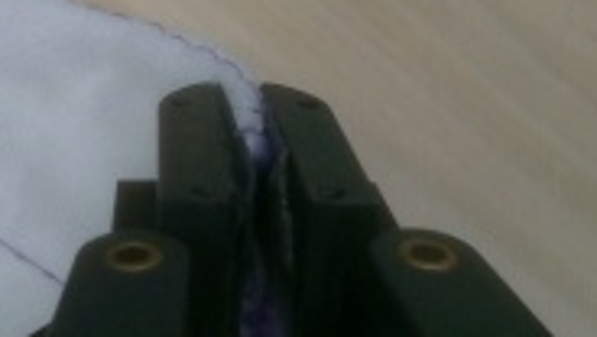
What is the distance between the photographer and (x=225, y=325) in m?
0.081

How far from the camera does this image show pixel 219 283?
0.258ft

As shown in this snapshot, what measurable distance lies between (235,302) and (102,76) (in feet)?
0.213

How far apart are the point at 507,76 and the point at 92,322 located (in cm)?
11.6

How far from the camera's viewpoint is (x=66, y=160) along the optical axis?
12.4cm

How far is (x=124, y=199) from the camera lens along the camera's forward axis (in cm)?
8.5

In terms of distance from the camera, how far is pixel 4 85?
132 millimetres

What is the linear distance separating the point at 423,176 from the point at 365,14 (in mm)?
39

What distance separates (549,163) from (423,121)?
0.081 feet

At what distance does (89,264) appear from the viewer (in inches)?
2.69

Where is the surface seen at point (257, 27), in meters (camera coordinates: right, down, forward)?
(-0.009, -0.031, 0.155)

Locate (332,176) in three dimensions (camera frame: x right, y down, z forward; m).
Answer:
(0.004, 0.001, 0.084)

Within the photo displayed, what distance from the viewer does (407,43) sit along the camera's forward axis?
0.511ft

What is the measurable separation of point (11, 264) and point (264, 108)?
5.1cm

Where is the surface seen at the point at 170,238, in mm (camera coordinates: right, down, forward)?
(-14, 7, 74)

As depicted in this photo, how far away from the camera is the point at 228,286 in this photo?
0.262 feet

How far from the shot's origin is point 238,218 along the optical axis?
0.277 feet
